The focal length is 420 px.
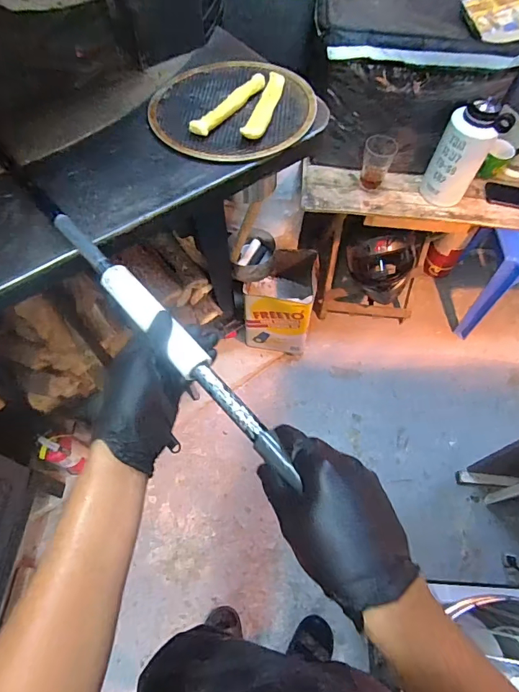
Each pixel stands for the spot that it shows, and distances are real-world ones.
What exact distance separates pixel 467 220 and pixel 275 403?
3.024 ft

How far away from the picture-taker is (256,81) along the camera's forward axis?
2.131 ft

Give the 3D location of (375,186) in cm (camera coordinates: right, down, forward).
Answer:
(32.8, -45.1, 119.2)

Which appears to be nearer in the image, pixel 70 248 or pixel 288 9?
pixel 70 248

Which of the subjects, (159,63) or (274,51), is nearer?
(159,63)

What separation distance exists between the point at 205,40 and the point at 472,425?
150.1 centimetres

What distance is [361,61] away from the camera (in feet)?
3.34

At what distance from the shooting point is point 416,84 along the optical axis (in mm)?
1041

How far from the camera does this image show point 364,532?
301 millimetres

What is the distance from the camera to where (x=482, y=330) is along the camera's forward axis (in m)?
1.80

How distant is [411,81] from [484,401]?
116.9 cm

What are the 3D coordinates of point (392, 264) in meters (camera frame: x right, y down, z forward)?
(0.501, -0.305, 1.589)

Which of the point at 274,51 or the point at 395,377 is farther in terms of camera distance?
the point at 395,377

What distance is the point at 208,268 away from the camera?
1.32 meters

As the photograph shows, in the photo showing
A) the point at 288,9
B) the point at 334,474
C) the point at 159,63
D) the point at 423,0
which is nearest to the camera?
the point at 334,474

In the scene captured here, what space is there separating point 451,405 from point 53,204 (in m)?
1.56

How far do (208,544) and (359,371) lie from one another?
2.778ft

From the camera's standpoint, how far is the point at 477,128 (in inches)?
39.79

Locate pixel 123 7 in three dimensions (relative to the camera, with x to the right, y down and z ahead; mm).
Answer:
(-211, -526, 658)

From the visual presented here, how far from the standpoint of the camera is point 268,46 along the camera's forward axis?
126.3 cm

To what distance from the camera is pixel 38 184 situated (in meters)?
0.56

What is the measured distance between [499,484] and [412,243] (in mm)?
885

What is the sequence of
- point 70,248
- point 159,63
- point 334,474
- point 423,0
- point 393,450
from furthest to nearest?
point 393,450
point 423,0
point 159,63
point 70,248
point 334,474
